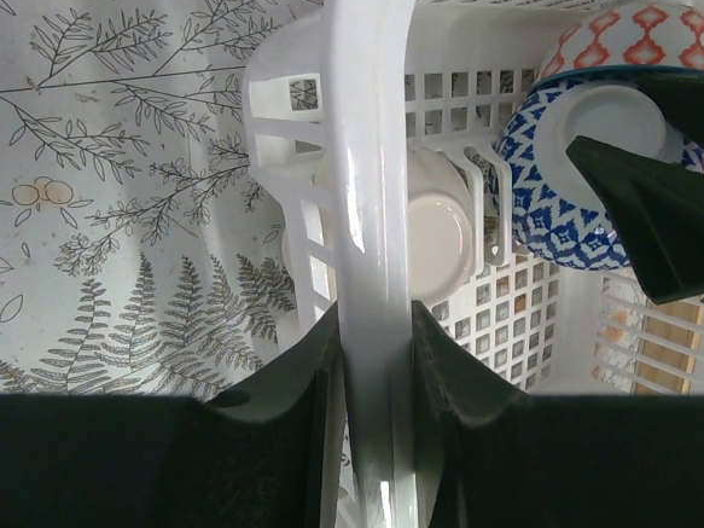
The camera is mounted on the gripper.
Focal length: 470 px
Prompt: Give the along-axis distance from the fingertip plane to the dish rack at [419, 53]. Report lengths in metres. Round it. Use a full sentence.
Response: In the gripper's forward direction, the gap from the tips to the dish rack at [419, 53] measures 0.15 m.

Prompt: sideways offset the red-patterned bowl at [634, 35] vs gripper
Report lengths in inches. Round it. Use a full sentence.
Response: Measured sideways from the fingers, the position of the red-patterned bowl at [634, 35] is 5 in right.

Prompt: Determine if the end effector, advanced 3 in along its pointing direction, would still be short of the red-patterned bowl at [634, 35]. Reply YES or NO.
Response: YES

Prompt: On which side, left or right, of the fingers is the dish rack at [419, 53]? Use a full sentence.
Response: In the photo, the dish rack at [419, 53] is found to the right of the gripper.

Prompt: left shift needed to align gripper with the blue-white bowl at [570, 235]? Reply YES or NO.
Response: NO

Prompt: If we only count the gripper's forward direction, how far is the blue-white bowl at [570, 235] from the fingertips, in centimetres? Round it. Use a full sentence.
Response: To be level with the blue-white bowl at [570, 235], the gripper must still advance 7 cm.

